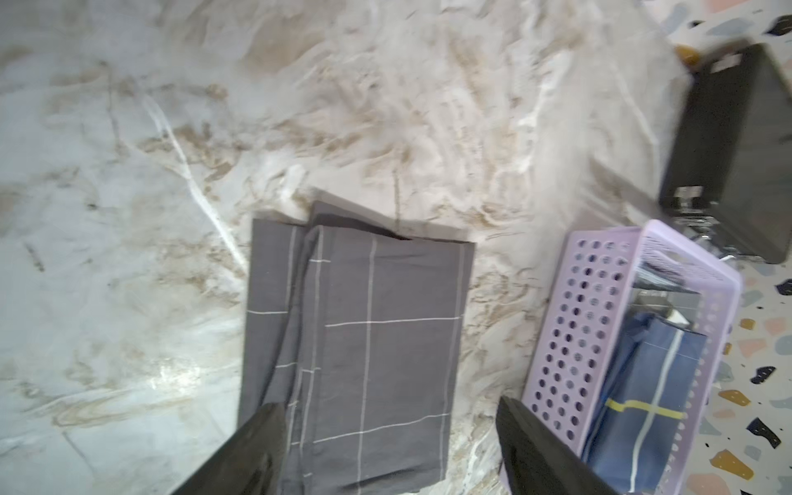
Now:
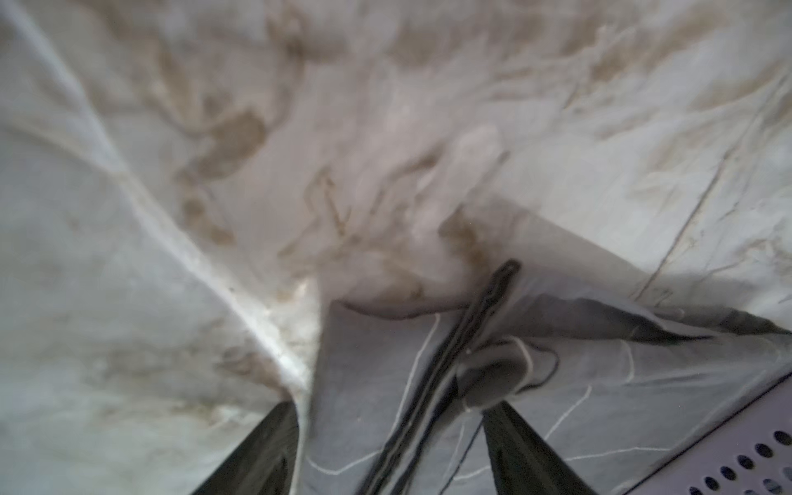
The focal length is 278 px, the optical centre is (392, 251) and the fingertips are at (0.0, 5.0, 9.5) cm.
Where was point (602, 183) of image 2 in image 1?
[348, 181]
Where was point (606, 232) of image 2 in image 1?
[361, 199]
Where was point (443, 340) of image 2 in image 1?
[300, 237]
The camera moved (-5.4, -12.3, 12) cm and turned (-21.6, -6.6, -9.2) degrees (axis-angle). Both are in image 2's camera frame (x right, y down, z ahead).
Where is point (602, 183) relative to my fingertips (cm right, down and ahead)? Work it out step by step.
Same point in image 1: (348, 181)
Lens distortion: small
Corrected for the turn = (348, 181) rotated by (21.6, 6.6, 9.2) degrees = (399, 48)
Shift in x = 399 - 602 = -203 px
Pixels from centre = 399 - 392 = 7 px
Depth = (focal length × move right - pixels from centre × move ahead) / shift = (278 × (-5.4) - 7 × 12) / (-203) = (-1501.2 - 84) / (-203) = -1585.2 / (-203) = 7.8 cm
Right of the camera = (x - centre x) × depth / focal length = (602 - 392) × 7.8 / 278 = 5.9 cm
Down from the camera = (y - centre y) × depth / focal length = (183 - 251) × 7.8 / 278 = -1.9 cm
From the fingertips = (right, down, depth) - fingertips = (5.9, -1.9, 7.8) - (0.0, 5.0, 9.5) = (5.9, -6.9, -1.7) cm
Between the fingers? no
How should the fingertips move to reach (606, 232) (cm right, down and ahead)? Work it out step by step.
Same point in image 1: (361, 199)
Lens distortion: small
Corrected for the turn = (361, 199) rotated by (21.6, 6.6, 9.2) degrees = (410, 74)
Shift in x = 410 - 606 = -196 px
Pixels from centre = 410 - 392 = 18 px
Depth = (focal length × move right - pixels from centre × move ahead) / shift = (278 × (-5.4) - 18 × 12) / (-196) = (-1501.2 - 216) / (-196) = -1717.2 / (-196) = 8.8 cm
Right of the camera = (x - centre x) × depth / focal length = (606 - 392) × 8.8 / 278 = 6.8 cm
Down from the camera = (y - centre y) × depth / focal length = (232 - 251) × 8.8 / 278 = -0.6 cm
From the fingertips = (right, down, depth) - fingertips = (6.8, -0.6, 8.8) - (0.0, 5.0, 9.5) = (6.8, -5.6, -0.7) cm
Between the fingers? no
